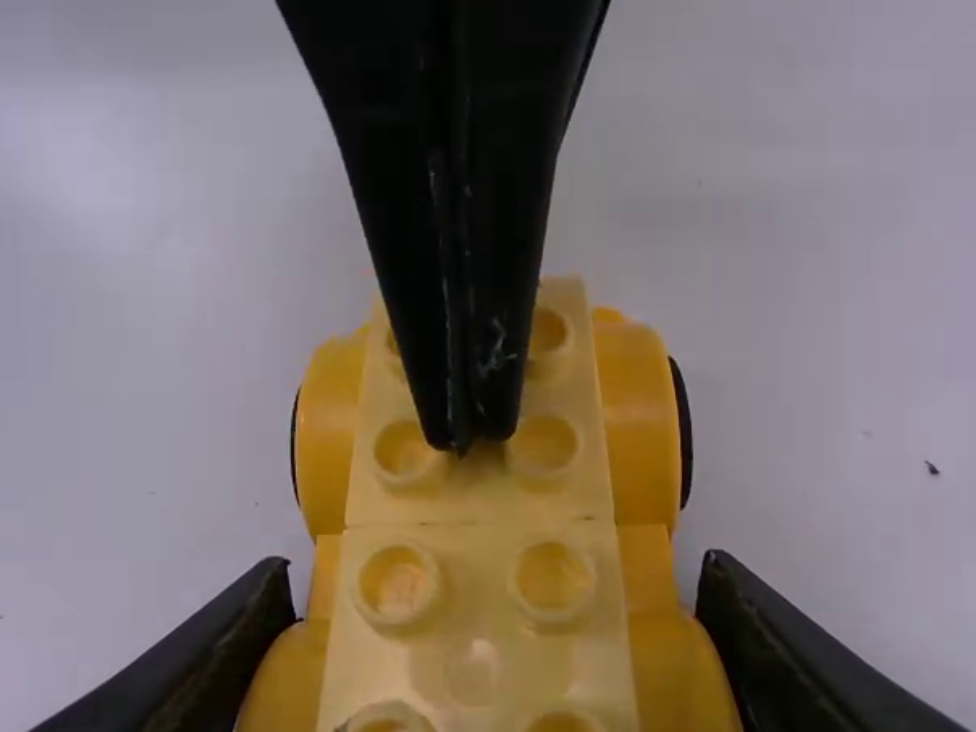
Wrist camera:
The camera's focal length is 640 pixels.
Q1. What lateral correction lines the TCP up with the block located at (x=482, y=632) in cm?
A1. left: 0.2

